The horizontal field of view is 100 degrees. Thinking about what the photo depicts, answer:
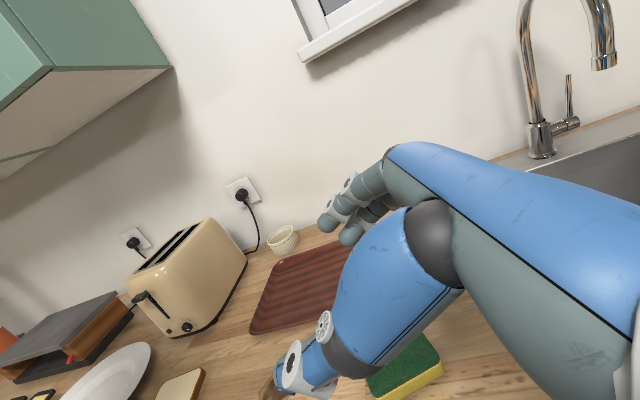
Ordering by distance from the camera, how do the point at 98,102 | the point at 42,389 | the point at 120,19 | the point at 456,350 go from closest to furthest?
the point at 456,350 < the point at 120,19 < the point at 98,102 < the point at 42,389

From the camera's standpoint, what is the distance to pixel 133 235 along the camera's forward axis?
3.151 feet

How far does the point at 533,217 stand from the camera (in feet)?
0.252

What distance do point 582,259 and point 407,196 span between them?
8.3cm

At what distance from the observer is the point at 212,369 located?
52.4 cm

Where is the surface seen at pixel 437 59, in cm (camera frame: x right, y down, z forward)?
(27.3, -32.7, 62.6)

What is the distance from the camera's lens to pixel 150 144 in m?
0.807

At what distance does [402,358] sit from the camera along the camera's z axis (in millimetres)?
343

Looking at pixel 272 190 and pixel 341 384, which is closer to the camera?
pixel 341 384

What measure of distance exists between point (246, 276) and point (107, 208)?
581mm

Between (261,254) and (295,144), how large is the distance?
0.363 meters

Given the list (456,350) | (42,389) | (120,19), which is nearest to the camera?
(456,350)

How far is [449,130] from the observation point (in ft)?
2.273

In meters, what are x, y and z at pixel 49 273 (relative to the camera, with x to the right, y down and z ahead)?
(-1.130, 0.307, 1.125)

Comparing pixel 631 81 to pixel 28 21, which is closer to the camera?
pixel 28 21

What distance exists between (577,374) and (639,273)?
2.7 centimetres

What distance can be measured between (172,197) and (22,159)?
0.429 meters

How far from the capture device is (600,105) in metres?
0.630

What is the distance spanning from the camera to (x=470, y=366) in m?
0.330

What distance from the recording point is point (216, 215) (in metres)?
0.896

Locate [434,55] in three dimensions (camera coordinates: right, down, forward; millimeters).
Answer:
(265, -334, 623)

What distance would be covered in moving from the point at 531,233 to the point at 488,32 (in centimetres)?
71.3
